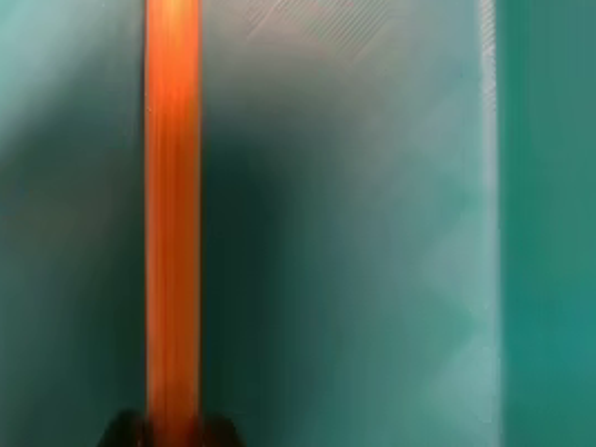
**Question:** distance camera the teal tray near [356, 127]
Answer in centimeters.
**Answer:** 9.9 centimeters

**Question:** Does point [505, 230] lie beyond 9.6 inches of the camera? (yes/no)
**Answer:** no

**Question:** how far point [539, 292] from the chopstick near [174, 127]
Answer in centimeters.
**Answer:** 5.2 centimeters

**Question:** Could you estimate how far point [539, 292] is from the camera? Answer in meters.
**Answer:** 0.101 meters

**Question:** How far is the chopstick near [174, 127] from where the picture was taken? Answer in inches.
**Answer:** 3.8 inches

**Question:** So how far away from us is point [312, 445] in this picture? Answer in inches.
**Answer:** 4.1 inches

